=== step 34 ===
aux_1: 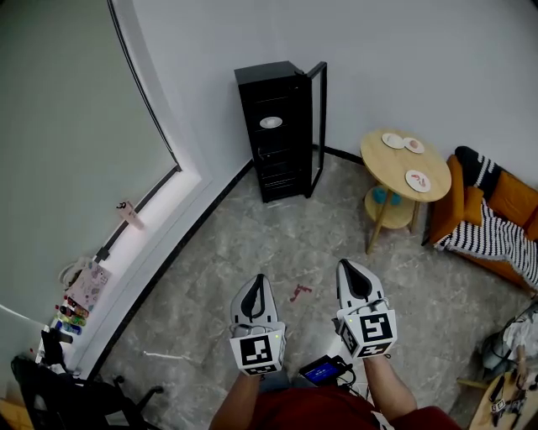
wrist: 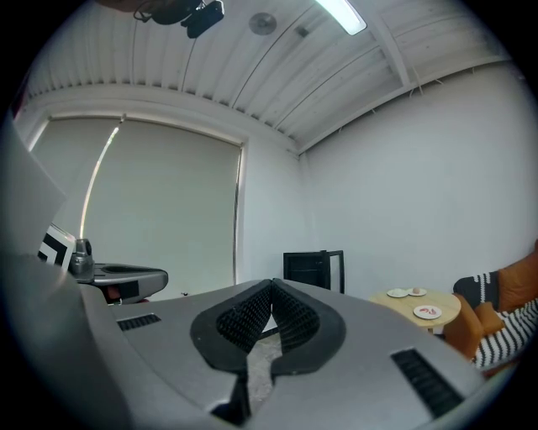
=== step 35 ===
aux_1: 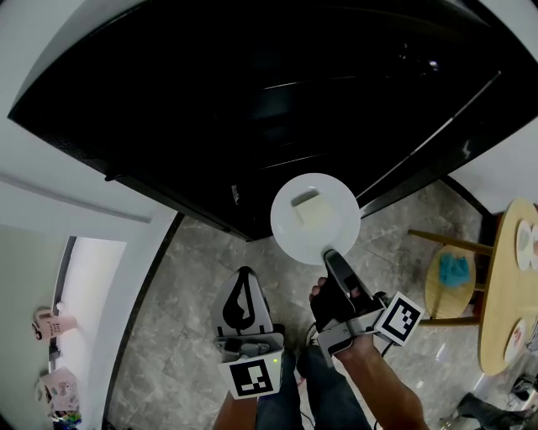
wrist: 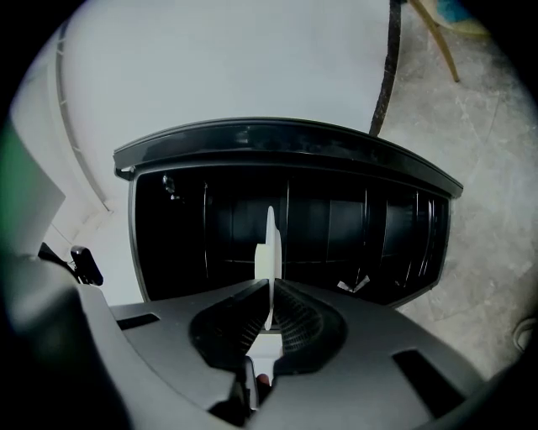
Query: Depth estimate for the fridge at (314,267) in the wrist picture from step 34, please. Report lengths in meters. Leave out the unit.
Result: 1.20
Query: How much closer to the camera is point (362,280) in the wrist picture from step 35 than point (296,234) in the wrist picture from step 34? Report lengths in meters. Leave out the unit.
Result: 1.55
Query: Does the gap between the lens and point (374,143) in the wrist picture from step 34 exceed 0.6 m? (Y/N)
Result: Y
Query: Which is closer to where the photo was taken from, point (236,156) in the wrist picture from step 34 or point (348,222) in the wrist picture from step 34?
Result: point (348,222) in the wrist picture from step 34
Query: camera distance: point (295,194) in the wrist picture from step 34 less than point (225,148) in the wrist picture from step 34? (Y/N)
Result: N
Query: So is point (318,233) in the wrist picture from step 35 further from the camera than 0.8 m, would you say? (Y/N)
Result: N
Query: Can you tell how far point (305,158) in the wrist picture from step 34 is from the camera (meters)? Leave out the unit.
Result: 2.23
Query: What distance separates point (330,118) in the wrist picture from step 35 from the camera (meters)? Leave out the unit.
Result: 0.63
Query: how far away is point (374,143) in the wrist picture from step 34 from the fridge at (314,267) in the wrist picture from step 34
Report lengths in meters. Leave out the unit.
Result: 1.76
